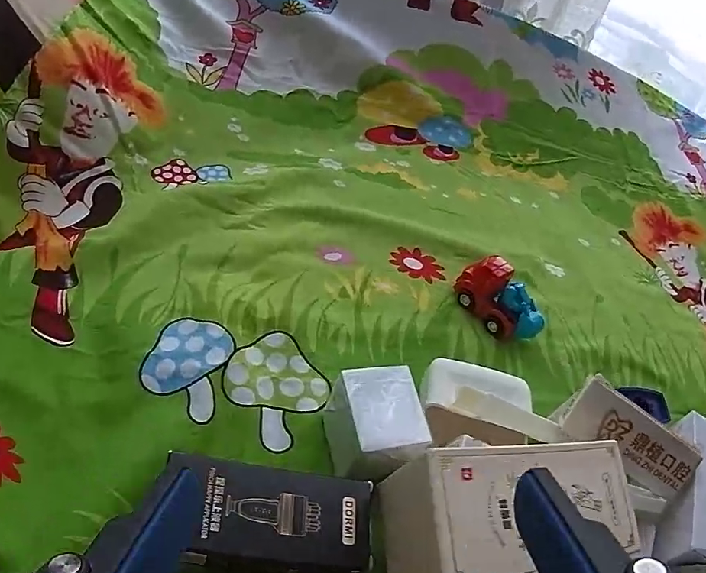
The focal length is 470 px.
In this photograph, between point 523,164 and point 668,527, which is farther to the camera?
point 523,164

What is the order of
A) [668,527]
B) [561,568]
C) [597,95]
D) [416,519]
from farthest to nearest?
[597,95] → [668,527] → [416,519] → [561,568]

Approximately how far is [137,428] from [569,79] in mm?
589

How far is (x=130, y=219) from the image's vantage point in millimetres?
290

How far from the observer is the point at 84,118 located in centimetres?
28.9

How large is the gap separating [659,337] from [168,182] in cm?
42.7

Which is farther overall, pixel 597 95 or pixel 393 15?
pixel 597 95

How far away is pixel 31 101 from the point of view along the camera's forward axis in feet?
0.819

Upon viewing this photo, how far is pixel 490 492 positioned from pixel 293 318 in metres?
0.158

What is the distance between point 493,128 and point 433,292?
26.0 centimetres

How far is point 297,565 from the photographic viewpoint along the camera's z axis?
154 mm

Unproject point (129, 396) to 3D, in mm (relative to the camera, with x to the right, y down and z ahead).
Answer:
(-111, 52, 210)

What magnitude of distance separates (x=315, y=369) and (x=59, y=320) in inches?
5.80

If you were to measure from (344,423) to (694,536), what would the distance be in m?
0.184

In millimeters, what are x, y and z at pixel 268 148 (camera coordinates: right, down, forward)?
(-73, -122, 397)

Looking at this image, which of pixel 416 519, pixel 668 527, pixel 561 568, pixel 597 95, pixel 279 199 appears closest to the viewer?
pixel 561 568

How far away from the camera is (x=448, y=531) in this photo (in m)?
0.132

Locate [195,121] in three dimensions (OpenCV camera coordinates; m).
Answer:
(-0.135, -0.147, 0.378)

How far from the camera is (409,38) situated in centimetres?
47.7

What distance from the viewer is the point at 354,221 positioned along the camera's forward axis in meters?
0.349

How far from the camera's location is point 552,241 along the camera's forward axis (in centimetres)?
39.7

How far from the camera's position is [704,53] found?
493 millimetres

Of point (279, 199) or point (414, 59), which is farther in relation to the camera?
point (414, 59)
